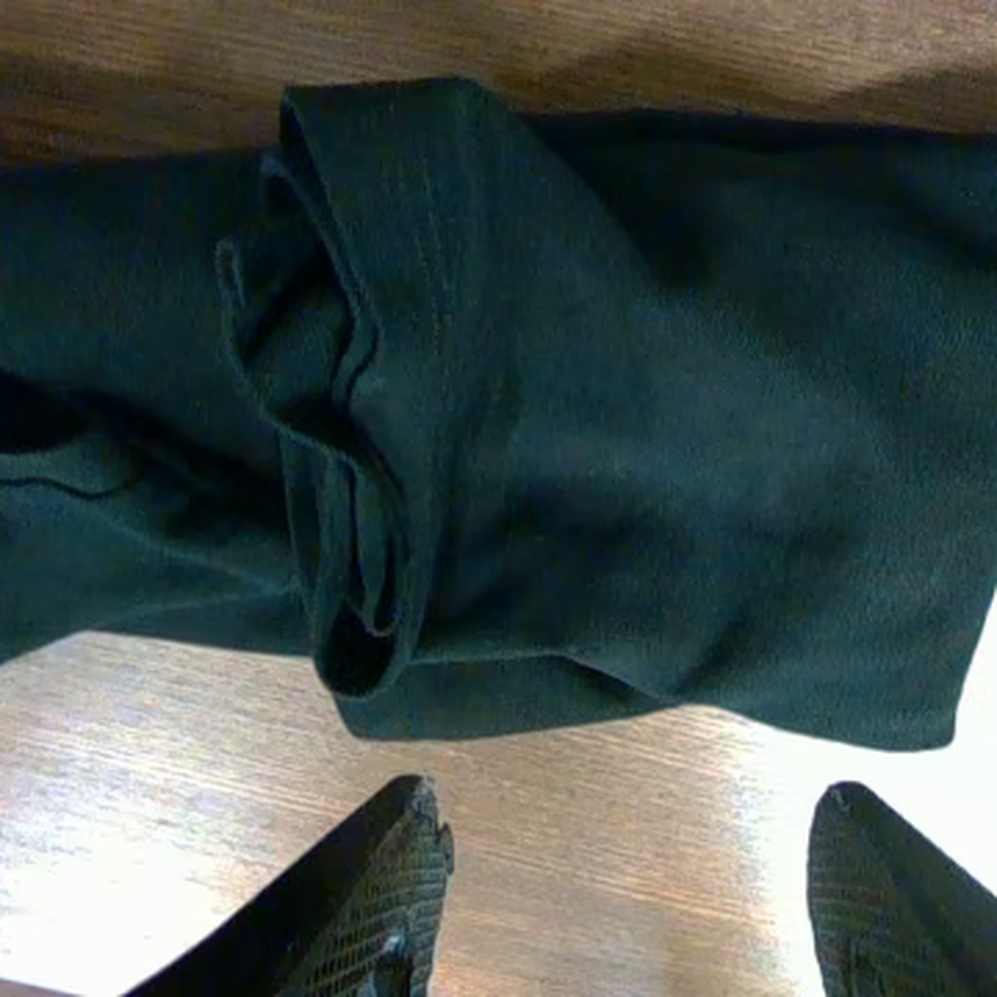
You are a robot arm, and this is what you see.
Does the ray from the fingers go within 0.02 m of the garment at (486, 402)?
no
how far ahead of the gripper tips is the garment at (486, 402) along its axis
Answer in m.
0.125 m forward.
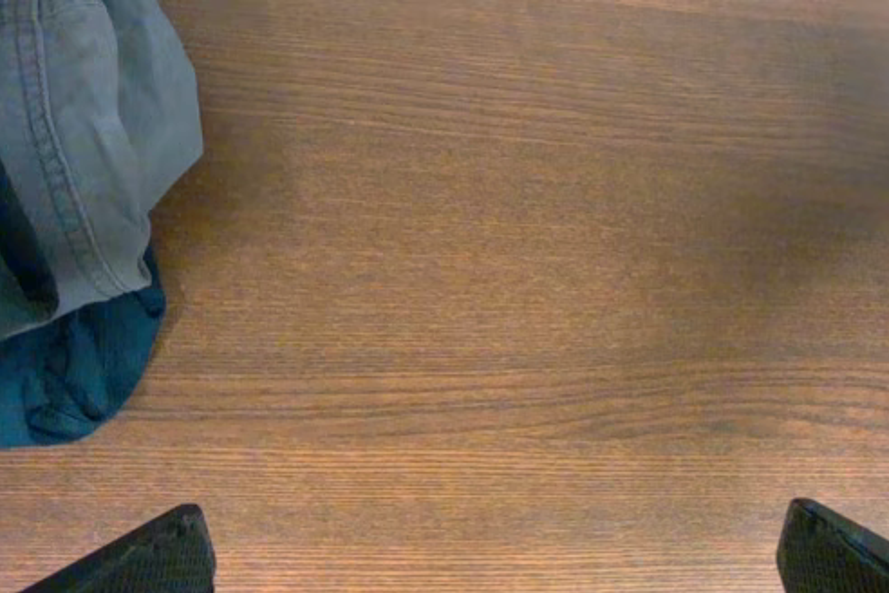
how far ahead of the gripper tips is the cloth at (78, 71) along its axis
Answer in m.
0.185 m forward.
